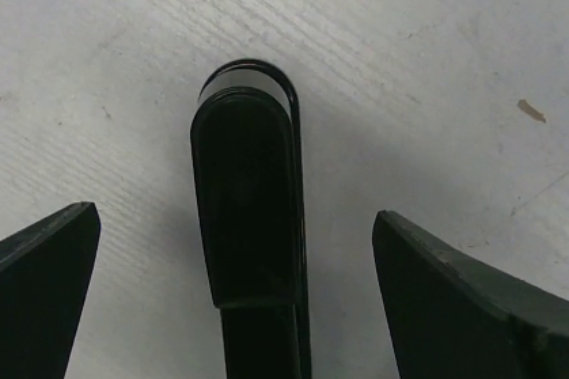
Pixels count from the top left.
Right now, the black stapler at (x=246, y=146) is 2.2 centimeters from the gripper tips.
